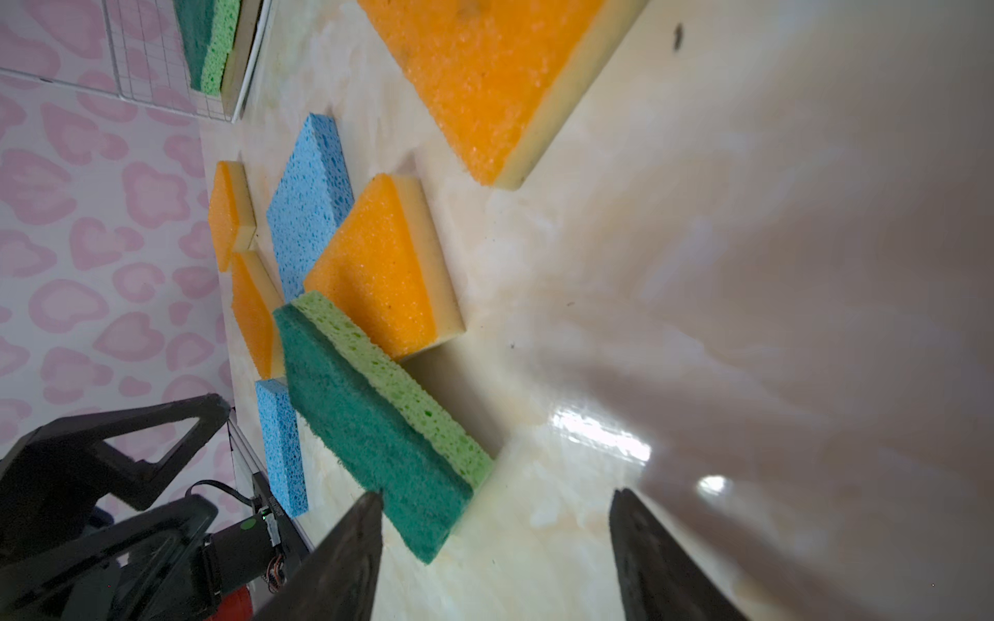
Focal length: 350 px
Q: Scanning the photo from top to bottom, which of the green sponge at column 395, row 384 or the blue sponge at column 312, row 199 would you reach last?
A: the green sponge
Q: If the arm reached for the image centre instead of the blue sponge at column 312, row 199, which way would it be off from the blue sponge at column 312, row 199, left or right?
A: right
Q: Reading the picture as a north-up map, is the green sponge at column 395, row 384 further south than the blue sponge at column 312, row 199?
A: yes
